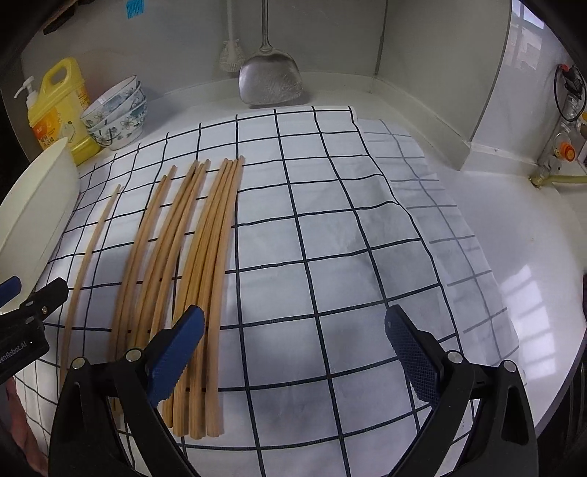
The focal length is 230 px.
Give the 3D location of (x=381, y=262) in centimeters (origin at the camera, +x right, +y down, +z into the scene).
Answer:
(6.1, 0.8, 15.2)

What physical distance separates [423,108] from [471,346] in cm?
33.0

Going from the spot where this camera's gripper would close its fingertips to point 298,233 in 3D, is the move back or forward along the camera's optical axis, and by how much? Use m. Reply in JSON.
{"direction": "forward", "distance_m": 0.037}

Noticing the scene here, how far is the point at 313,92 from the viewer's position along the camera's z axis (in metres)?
0.341

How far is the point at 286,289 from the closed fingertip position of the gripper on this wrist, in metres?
0.019

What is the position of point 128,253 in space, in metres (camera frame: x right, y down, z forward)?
(-0.142, 0.003, 0.155)

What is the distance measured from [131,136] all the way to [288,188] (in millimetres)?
297

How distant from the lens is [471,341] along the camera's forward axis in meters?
0.117

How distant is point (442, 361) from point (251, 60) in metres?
0.379

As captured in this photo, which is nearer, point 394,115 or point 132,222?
point 132,222

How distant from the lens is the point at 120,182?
20.8 centimetres

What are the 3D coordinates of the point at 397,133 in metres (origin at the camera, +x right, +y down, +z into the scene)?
(0.132, -0.149, 0.239)

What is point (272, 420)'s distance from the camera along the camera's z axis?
0.100 m

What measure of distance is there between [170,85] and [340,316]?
0.445 metres

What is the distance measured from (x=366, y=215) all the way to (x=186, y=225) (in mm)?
146

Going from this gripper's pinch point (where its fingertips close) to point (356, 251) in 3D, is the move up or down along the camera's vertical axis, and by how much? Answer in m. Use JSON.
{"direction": "up", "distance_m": 0.035}

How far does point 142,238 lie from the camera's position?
161mm

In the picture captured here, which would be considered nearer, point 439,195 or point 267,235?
point 267,235

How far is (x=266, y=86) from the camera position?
26.3 centimetres

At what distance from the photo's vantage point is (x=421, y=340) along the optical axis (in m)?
0.074

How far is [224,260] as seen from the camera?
0.500 feet

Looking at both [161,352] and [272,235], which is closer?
[161,352]

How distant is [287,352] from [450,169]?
28.5 centimetres

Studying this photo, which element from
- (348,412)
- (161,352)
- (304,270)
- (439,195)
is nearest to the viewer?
(161,352)

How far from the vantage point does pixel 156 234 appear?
167 mm

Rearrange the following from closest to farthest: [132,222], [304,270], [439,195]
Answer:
[304,270], [132,222], [439,195]

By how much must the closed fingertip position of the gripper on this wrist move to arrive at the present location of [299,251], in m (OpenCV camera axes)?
(0.002, -0.036, 0.029)
